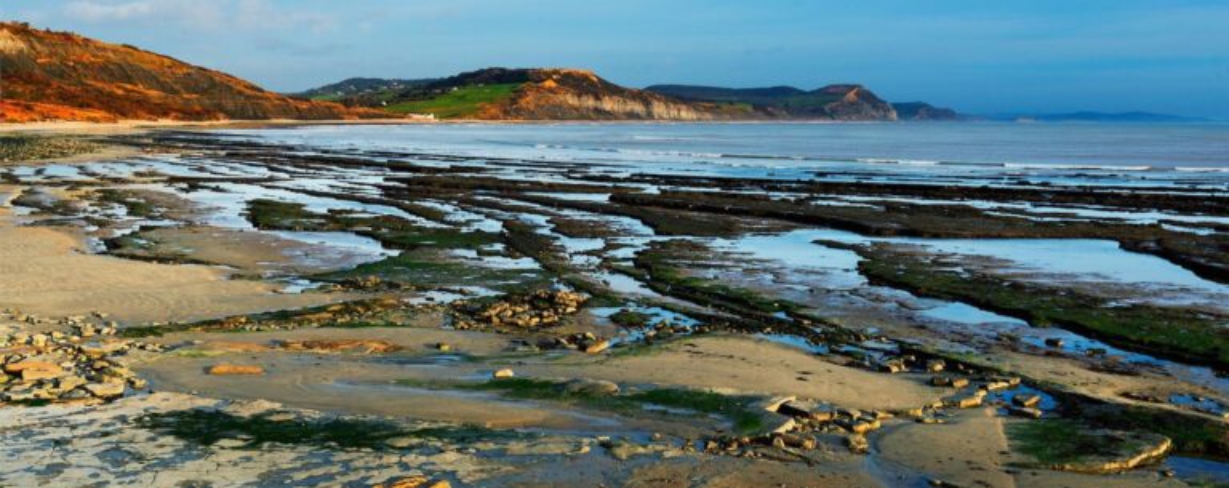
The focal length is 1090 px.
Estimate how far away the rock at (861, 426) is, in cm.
998.4
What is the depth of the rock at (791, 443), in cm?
941.0
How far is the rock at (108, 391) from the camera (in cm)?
1053.9
